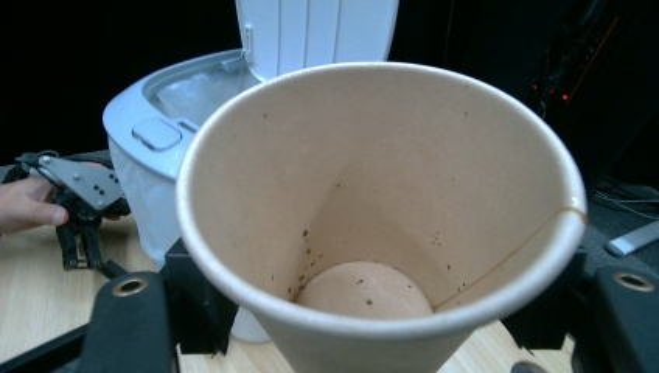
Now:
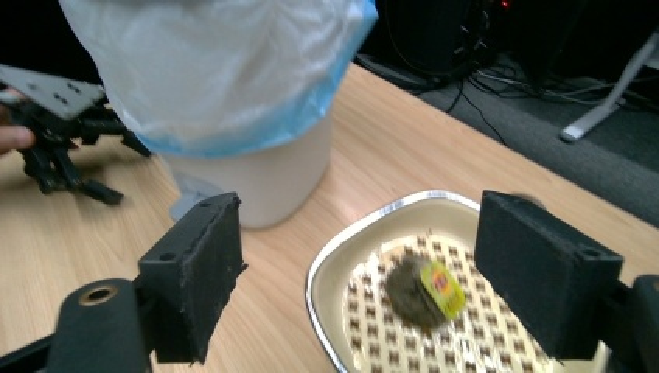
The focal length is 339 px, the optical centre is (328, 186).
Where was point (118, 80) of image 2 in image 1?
[139, 212]
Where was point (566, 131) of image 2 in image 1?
[614, 242]
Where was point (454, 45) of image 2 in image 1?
hidden
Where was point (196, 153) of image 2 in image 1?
hidden
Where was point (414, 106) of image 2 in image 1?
hidden
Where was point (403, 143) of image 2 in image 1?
hidden
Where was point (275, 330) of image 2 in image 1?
out of view
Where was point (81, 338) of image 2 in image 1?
on the gripper
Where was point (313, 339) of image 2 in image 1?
out of view
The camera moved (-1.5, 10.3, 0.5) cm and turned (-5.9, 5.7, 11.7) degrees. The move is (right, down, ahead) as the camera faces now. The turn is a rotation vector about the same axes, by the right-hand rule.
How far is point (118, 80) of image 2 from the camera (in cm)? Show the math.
Same point in image 1: (139, 212)
Lens distortion: small
Without the rotation = (139, 212) rotated by (5.9, -5.7, -11.7) degrees = (101, 221)
Shift in y = 221 − 80 = 141 px
Pixels from centre = 221 − 186 = 35 px
Depth = (focal length × move down − pixels from centre × move ahead) ÷ shift = (339 × 10.3 − 35 × 0.5) ÷ 141 = (3491.7 − 17.5) ÷ 141 = 3474.2 ÷ 141 = 24.6 cm
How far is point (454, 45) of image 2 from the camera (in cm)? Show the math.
Same point in image 1: hidden, so can't triangulate
Depth ≈ 165.7 cm
